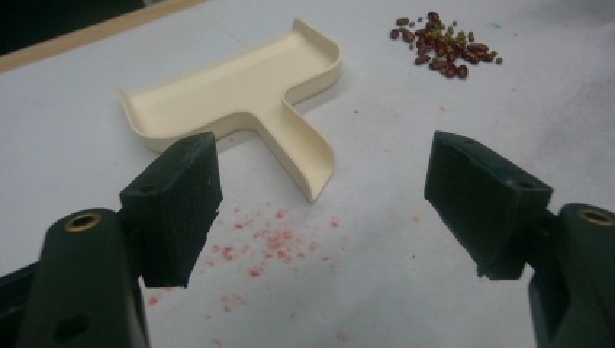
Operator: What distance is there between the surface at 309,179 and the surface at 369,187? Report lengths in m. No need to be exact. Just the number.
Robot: 0.04
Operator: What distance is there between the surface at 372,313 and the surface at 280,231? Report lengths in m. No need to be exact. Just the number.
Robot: 0.06
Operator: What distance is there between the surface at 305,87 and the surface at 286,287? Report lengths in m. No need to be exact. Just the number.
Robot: 0.15
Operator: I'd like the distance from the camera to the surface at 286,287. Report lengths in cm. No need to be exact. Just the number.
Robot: 16
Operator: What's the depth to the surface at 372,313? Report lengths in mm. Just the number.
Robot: 148
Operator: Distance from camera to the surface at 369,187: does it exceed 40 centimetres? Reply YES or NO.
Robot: NO
